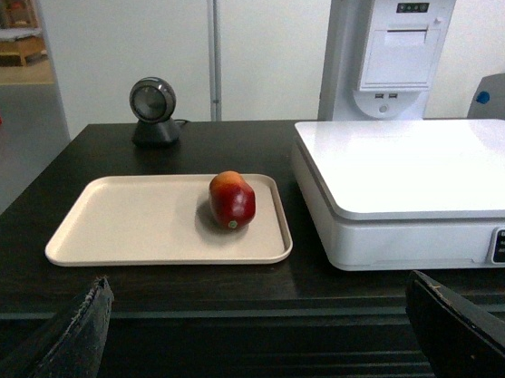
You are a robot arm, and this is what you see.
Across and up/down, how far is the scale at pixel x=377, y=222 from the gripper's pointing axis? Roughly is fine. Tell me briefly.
Go 15 centimetres right and 13 centimetres down.
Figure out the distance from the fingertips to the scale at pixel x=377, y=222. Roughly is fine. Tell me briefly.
About 31 centimetres from the scale at pixel x=377, y=222.
